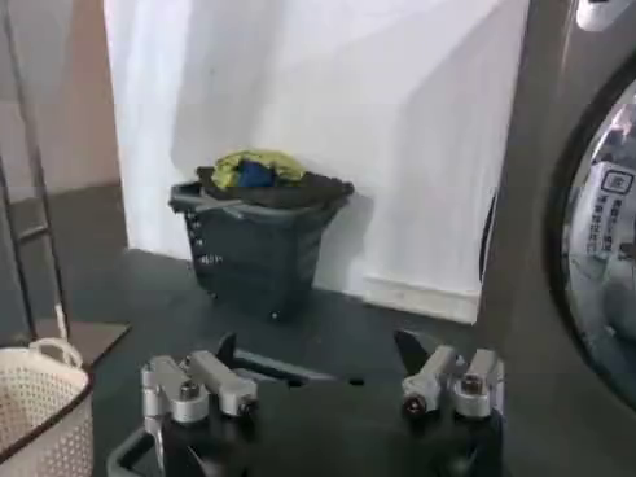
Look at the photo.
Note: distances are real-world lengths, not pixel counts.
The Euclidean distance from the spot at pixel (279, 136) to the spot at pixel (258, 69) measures 22.1 centimetres.
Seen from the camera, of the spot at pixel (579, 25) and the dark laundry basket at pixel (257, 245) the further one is the dark laundry basket at pixel (257, 245).
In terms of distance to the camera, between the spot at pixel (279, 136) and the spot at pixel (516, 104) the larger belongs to the spot at pixel (279, 136).
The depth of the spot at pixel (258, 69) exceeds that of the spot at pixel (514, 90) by 86.5 centimetres.
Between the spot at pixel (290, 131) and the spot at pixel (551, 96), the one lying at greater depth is the spot at pixel (290, 131).
